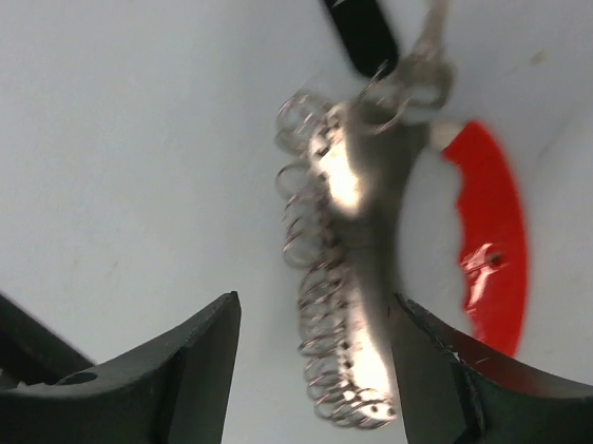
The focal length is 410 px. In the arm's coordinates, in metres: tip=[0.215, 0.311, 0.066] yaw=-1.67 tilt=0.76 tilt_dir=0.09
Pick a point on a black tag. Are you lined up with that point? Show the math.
Black tag: pixel (362, 29)
Where the gripper would land, going straight down: (333, 276)
Error right in the picture: about 0.014 m
Error up in the picture: about 0.109 m
Picture right, in the arm's axes = (cos(yaw), sin(yaw)) = (cos(-1.67), sin(-1.67)) = (-0.099, -0.995)
Picture up, in the arm's axes = (-sin(yaw), cos(yaw)) = (0.995, -0.099)
Move = error right * picture right + error up * picture up = 0.014 * (-0.099, -0.995) + 0.109 * (0.995, -0.099) = (0.107, -0.025) m
Target = tip + move = (0.215, 0.311) + (0.107, -0.025) = (0.322, 0.286) m
Distance to move = sqrt(0.107^2 + (-0.025)^2) = 0.110 m
Lined up (within 0.02 m)? 0.110 >= 0.02, so no
